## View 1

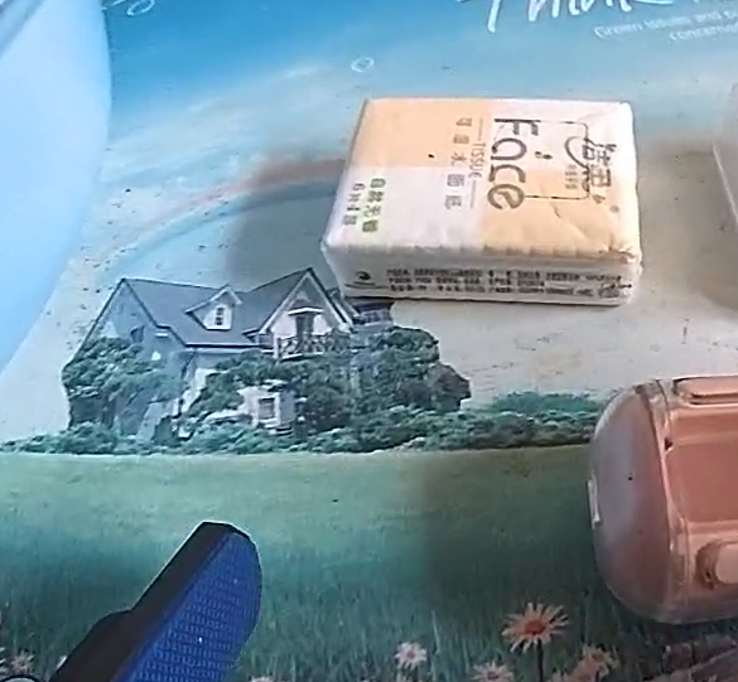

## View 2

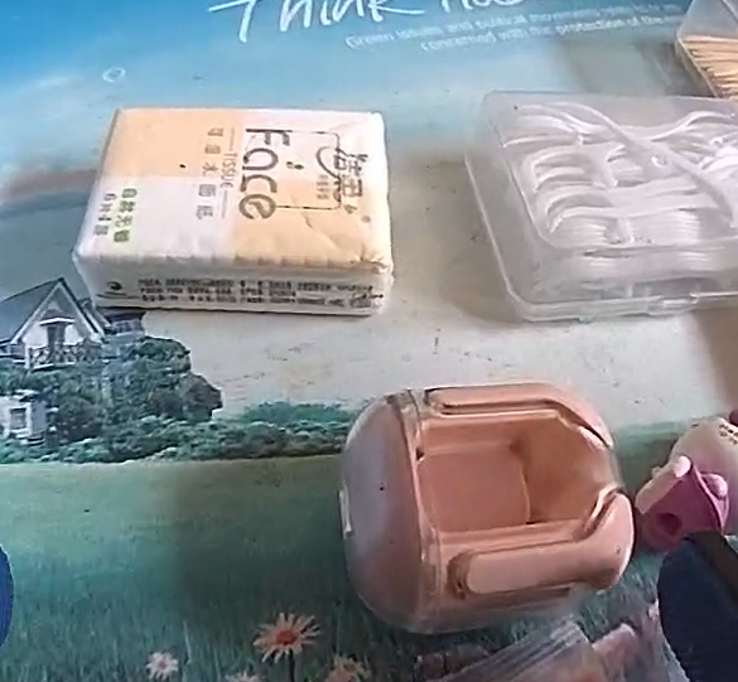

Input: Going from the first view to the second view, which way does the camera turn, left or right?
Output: Right
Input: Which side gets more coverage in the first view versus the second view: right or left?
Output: Left
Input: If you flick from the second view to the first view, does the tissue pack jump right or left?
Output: Right
